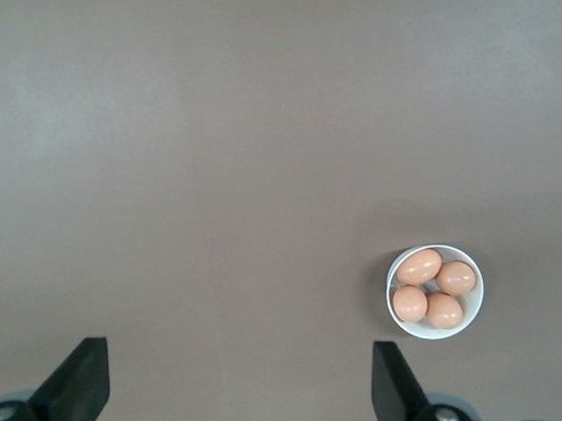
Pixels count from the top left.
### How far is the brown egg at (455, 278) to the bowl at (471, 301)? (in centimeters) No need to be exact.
About 4 cm apart.

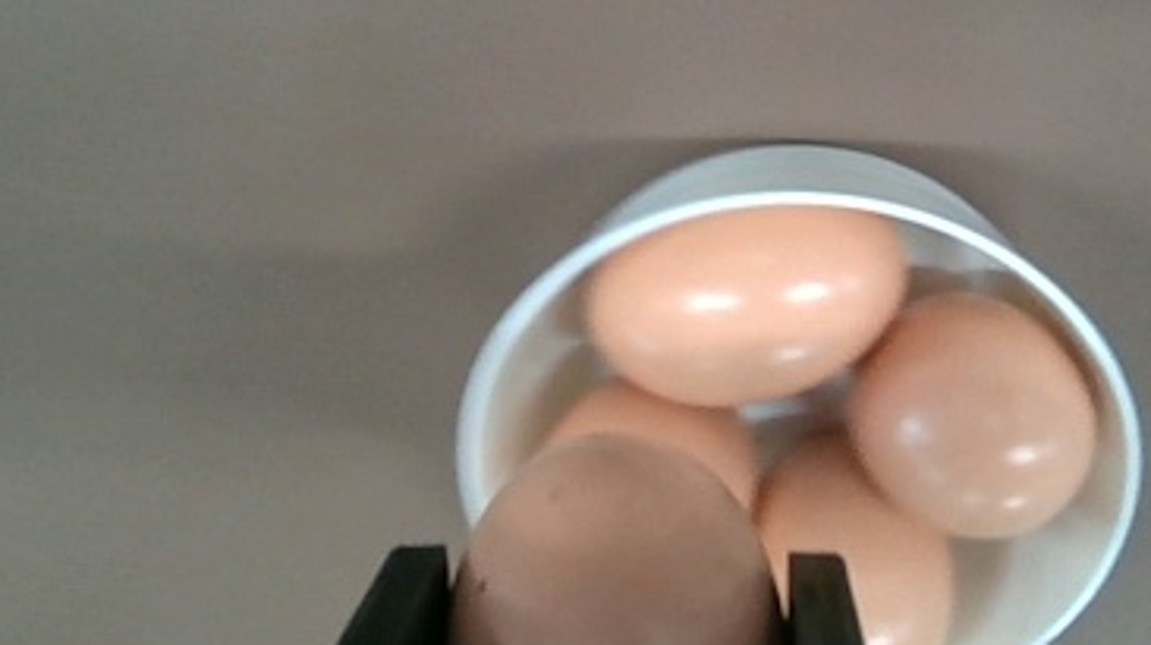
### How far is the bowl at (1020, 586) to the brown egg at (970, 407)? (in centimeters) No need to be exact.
About 4 cm apart.

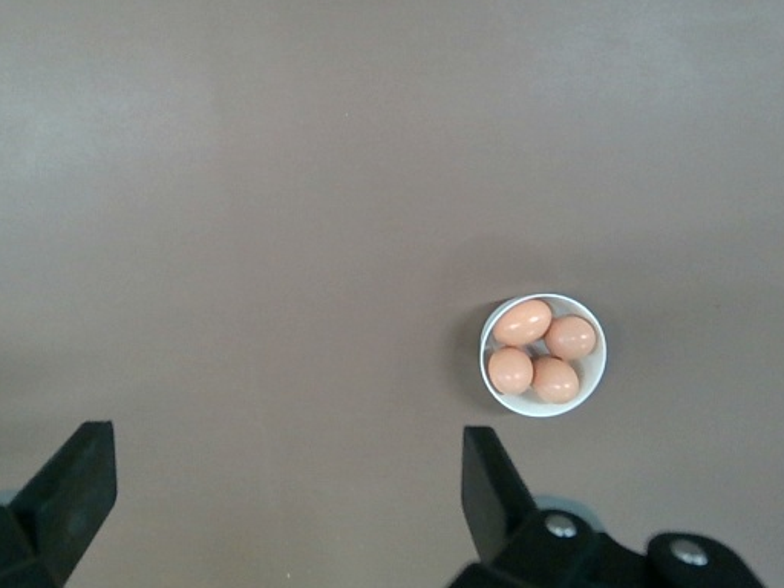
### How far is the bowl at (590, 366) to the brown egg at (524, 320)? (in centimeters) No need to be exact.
About 8 cm apart.

